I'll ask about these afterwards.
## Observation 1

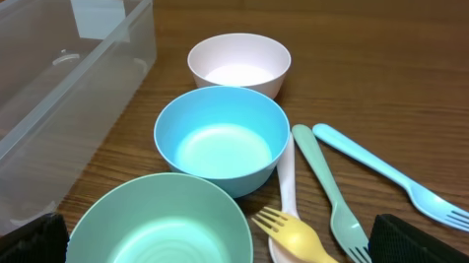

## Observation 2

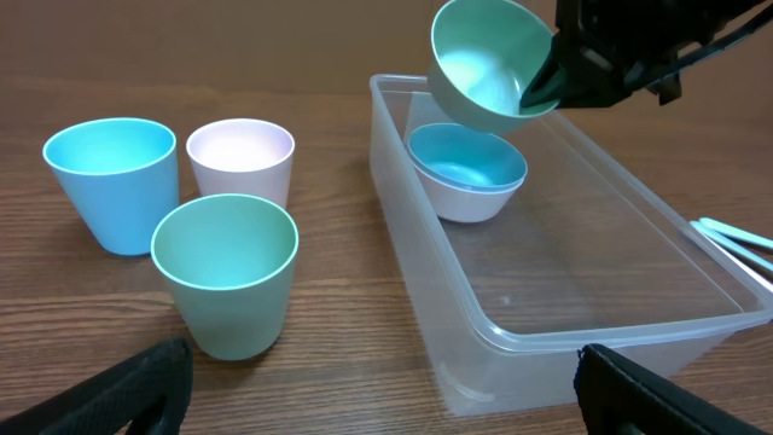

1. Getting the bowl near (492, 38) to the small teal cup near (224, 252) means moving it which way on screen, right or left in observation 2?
Left.
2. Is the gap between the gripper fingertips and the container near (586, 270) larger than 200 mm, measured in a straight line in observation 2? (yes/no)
Yes.
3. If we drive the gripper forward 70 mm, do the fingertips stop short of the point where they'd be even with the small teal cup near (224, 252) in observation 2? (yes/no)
Yes.
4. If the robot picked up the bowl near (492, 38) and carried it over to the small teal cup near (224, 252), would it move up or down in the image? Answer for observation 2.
Down.
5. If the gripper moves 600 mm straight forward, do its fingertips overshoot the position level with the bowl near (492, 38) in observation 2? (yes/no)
Yes.
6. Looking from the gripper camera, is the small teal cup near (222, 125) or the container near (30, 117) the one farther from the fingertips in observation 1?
The small teal cup.
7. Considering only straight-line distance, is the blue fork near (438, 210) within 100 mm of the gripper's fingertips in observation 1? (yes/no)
No.
